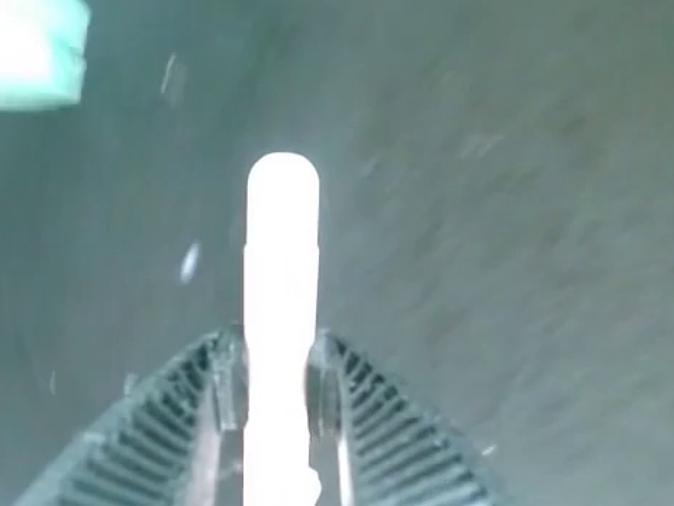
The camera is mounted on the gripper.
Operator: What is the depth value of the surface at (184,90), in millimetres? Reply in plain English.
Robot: Seen from the camera, the surface at (184,90) lies at a depth of 207 mm.
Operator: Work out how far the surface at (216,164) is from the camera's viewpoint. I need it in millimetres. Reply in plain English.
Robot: The surface at (216,164) is at a depth of 208 mm.
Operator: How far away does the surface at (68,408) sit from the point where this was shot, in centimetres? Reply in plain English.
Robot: The z-distance from the camera to the surface at (68,408) is 20.5 cm.
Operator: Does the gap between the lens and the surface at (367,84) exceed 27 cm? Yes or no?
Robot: No
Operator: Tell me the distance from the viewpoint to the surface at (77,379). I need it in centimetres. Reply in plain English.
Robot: The depth of the surface at (77,379) is 20.5 cm.
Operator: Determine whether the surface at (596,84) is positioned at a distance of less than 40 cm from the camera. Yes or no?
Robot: Yes
